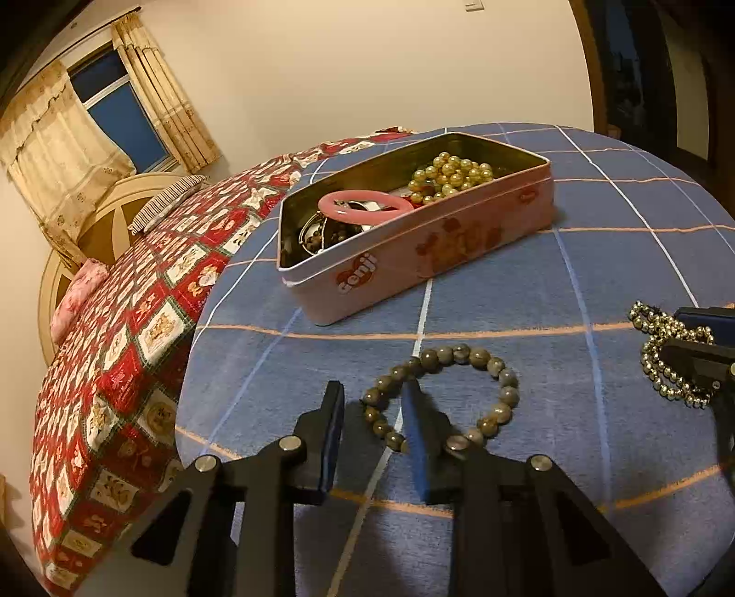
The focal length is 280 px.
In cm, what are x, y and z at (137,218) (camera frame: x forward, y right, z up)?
(129.4, -152.5, 64.3)

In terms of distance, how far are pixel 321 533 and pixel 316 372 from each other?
87 millimetres

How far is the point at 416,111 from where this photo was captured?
1.210m

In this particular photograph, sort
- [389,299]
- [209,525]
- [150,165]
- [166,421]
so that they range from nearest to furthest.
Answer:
[209,525] → [389,299] → [166,421] → [150,165]

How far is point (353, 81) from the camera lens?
47.73 inches

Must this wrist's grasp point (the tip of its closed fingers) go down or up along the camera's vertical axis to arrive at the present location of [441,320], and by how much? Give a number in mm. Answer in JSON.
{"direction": "up", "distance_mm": 33}

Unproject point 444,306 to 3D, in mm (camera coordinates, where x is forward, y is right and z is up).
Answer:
(159, 42, 6)

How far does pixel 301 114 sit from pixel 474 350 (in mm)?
2123

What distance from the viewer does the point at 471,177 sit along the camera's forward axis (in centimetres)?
20.0

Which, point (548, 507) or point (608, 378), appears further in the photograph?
point (608, 378)

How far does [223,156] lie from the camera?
6.140ft

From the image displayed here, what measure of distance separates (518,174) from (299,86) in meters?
1.981

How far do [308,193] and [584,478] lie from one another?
0.999 ft

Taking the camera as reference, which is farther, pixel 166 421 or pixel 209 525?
pixel 166 421

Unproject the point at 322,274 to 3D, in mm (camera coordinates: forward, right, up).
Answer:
(157, -27, 24)

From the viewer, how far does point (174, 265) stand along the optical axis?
397 millimetres

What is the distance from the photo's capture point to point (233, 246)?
37.3cm

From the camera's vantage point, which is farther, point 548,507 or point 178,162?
point 178,162

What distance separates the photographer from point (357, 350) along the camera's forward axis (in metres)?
0.158

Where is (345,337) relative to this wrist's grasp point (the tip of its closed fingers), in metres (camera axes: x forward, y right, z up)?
(0.039, -0.015, 0.022)

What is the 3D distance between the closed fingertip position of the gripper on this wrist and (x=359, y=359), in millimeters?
25

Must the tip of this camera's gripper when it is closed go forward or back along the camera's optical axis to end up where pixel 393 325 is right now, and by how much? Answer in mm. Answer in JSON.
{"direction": "forward", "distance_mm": 32}

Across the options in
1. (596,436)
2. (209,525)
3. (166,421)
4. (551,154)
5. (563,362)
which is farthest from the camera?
(166,421)

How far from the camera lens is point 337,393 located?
0.353 ft

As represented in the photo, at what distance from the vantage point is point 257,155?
211.3 centimetres

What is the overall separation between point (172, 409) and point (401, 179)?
42.1 cm

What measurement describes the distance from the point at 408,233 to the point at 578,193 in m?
0.182
